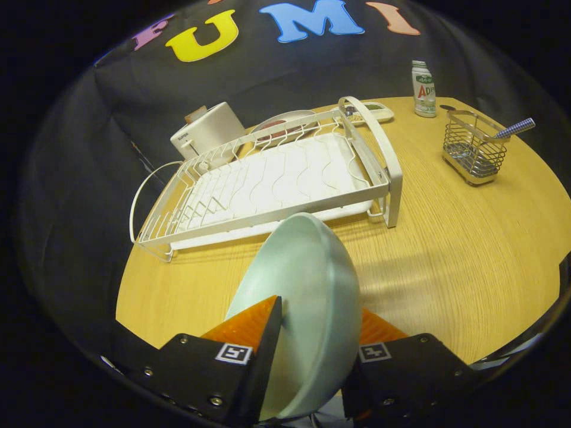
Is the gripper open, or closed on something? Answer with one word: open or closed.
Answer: Closed
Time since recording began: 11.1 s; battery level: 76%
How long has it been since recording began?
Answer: 11.1 seconds
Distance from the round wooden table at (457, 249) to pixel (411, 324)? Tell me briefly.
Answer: Around 4 in.
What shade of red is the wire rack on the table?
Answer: It's white, not red.
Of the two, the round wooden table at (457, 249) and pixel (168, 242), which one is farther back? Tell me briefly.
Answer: Pixel (168, 242) is the more distant one.
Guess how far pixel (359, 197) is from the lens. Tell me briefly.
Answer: It's 7 in away.
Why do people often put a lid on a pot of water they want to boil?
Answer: The lid traps heat, so the water boils sooner.
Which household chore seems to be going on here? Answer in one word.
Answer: Dishes
